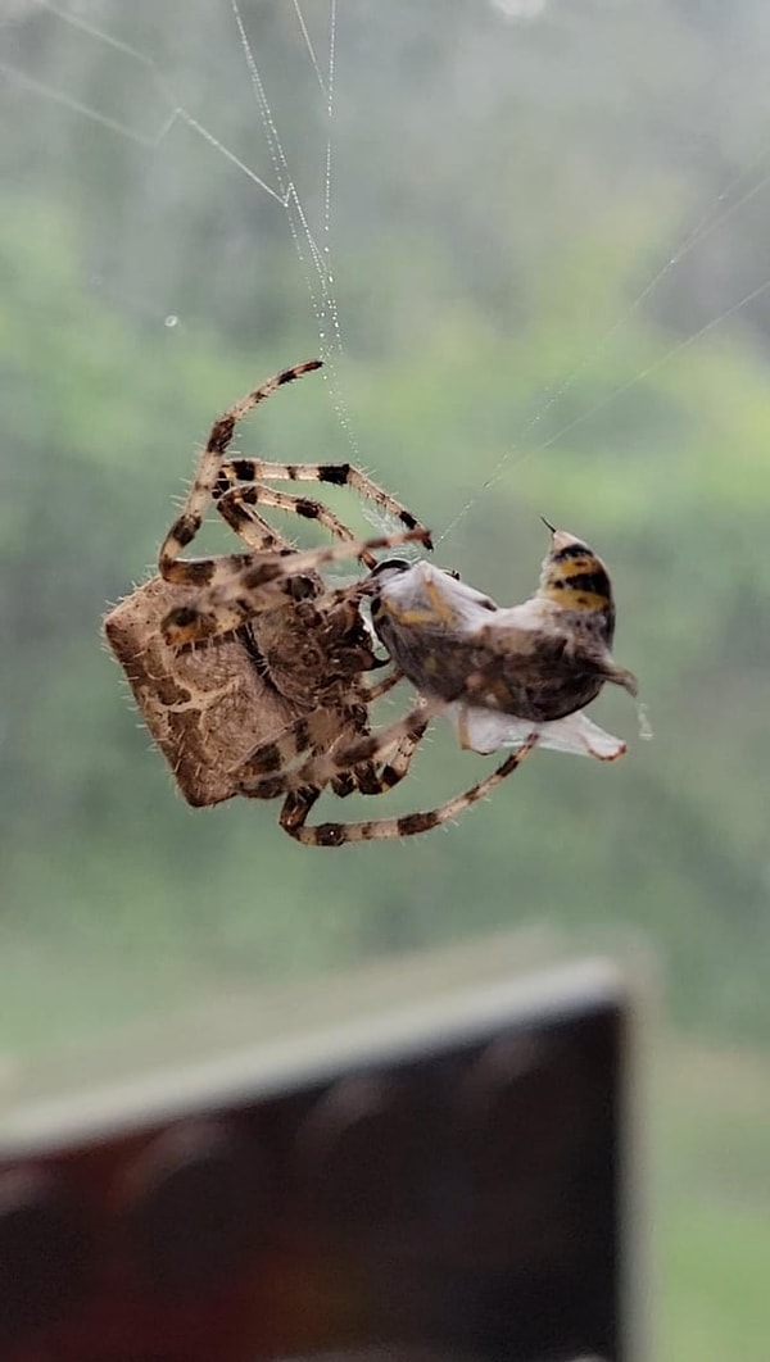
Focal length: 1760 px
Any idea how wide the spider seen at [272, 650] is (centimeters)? 1.8
